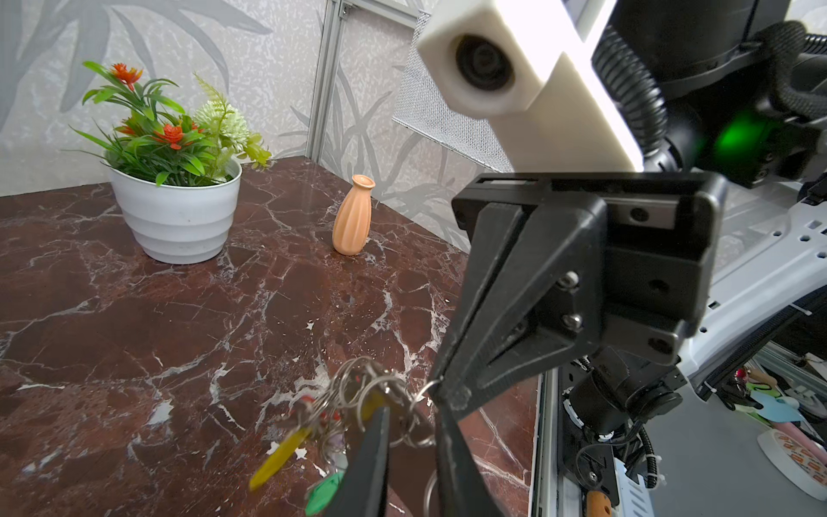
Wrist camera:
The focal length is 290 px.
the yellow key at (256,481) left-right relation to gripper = left
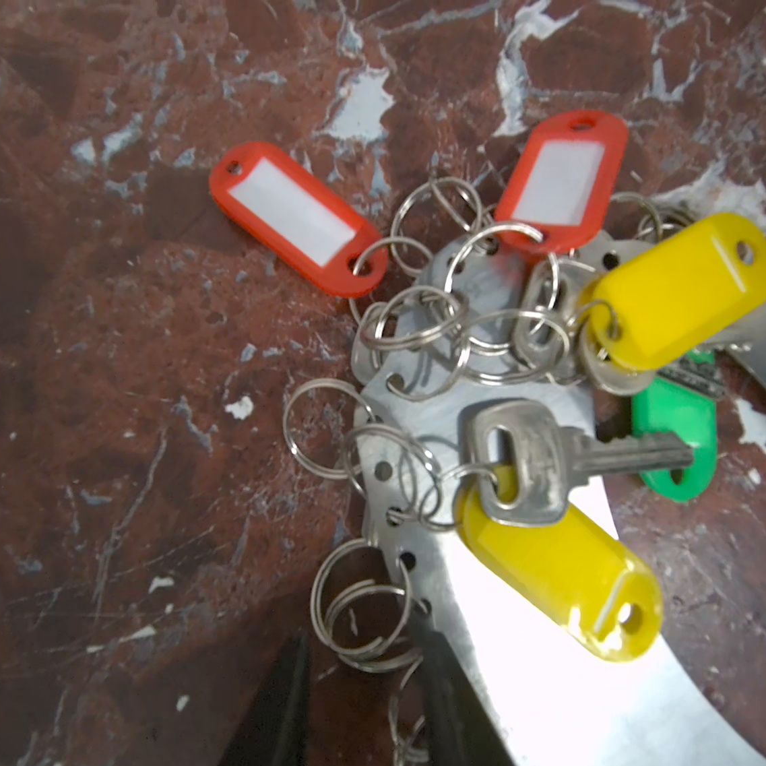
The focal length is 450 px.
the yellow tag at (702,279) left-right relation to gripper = right
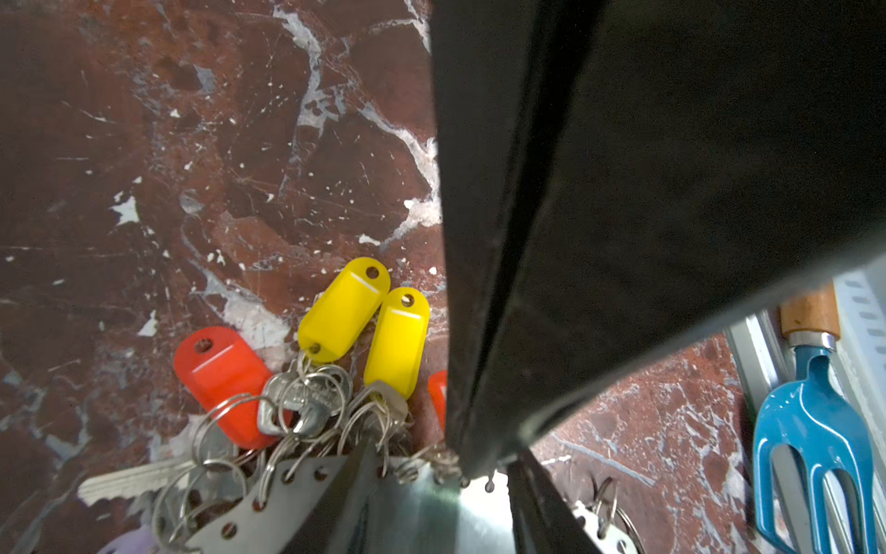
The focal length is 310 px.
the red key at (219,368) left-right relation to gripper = left
